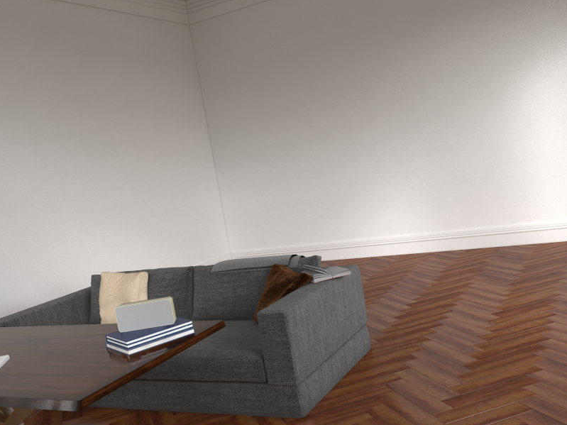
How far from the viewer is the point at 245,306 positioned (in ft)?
15.3

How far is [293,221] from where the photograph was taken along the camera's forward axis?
29.6 feet

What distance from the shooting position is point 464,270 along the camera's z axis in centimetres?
678

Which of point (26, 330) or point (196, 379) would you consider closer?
point (26, 330)

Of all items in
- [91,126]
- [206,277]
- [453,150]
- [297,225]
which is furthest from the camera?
[297,225]

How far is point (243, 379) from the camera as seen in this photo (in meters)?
3.76

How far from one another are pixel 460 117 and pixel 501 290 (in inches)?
110

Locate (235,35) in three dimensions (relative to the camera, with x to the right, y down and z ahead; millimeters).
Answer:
(-683, -2500, 9010)

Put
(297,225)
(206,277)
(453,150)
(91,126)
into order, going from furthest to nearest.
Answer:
(297,225) → (453,150) → (91,126) → (206,277)

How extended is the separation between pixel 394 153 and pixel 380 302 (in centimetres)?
280

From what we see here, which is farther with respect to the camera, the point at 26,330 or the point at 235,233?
the point at 235,233

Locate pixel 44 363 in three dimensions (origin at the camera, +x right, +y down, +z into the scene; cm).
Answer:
(-111, 70, 286)

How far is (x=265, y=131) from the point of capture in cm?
903

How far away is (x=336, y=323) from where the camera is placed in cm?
417

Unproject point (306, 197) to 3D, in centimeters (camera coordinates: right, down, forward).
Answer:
(33, -21, 888)

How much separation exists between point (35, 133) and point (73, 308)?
7.30ft

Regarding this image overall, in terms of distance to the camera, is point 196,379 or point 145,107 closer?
point 196,379

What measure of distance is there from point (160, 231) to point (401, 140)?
10.9 feet

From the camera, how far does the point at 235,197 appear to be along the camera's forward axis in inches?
371

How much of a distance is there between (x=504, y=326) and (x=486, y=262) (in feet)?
7.96

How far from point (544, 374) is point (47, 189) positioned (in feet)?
16.8

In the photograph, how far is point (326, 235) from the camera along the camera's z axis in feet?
29.0

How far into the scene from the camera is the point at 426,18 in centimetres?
781
